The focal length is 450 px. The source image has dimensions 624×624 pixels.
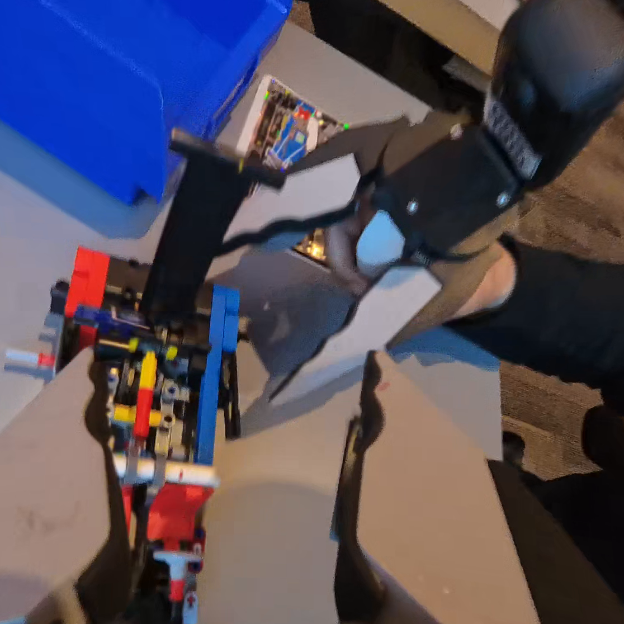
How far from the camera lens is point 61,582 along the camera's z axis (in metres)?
0.054

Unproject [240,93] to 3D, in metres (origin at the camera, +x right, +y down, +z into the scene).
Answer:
(-0.057, -0.152, 0.351)

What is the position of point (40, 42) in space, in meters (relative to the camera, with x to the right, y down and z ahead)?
(-0.130, -0.125, 0.218)

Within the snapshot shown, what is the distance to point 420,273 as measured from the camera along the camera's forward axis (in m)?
0.245

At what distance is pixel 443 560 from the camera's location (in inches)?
2.69

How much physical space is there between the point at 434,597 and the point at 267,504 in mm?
219

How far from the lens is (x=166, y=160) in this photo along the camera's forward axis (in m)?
0.252

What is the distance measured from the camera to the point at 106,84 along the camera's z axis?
0.224 metres

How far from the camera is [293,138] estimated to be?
41.1 cm

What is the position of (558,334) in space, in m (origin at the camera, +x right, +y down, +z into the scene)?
(0.188, 0.024, 0.398)

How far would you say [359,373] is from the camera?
34.2 cm

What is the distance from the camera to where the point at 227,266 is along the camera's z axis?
12.64 inches

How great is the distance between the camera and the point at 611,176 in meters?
2.553
